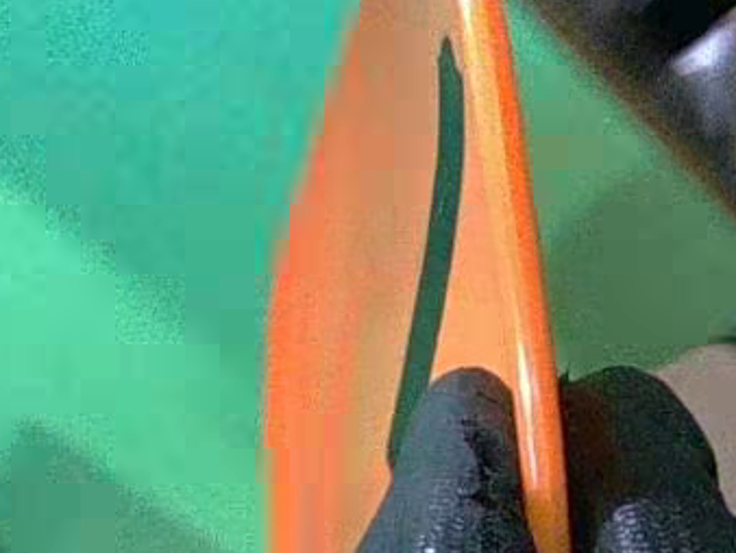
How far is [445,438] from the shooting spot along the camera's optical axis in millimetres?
76

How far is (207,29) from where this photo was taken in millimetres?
330

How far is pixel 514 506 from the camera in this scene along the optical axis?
0.071 metres

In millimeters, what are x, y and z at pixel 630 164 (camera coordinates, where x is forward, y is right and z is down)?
(339, 103, -44)

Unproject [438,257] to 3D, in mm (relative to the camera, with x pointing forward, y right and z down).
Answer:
(146, 12, -3)

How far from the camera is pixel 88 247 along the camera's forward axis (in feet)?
1.406

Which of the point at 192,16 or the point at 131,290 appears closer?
the point at 192,16

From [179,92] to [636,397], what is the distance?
0.301 metres

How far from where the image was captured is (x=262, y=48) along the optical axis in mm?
327

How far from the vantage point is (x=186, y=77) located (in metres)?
0.347

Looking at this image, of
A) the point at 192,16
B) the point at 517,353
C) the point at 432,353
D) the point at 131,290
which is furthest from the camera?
the point at 131,290

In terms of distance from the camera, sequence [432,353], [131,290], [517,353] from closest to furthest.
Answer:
[517,353] → [432,353] → [131,290]

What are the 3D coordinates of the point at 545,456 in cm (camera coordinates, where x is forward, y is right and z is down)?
(7.3, 1.5, 1.5)

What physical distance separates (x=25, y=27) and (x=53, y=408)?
0.246 metres

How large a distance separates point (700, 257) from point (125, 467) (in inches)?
14.12

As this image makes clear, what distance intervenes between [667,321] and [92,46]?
0.258m

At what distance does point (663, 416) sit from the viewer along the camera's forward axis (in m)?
0.078

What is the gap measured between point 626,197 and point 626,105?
0.037 metres

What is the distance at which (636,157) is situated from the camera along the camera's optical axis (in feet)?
1.109

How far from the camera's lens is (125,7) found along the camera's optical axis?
337 millimetres

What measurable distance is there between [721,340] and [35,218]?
0.317 metres

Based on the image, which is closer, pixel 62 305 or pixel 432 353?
pixel 432 353
